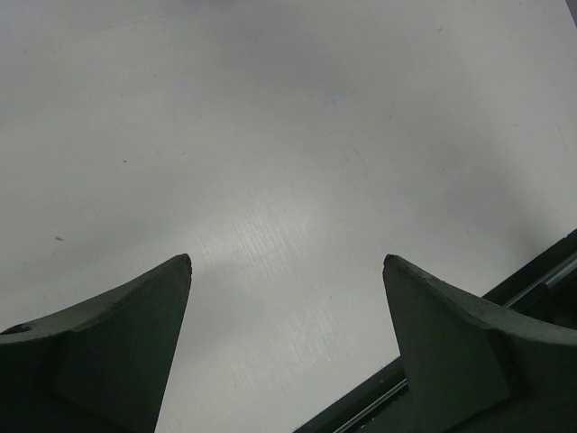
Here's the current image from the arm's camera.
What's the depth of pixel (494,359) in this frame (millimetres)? Somewhere near 69 mm.
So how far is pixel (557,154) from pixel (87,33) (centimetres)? 63.3 cm
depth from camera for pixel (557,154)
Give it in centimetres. Estimated at 52.9 cm.
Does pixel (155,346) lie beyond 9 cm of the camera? yes
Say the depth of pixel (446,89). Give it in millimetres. The camera is 470 mm from pixel (446,89).
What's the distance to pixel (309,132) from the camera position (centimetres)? 39.8 cm.
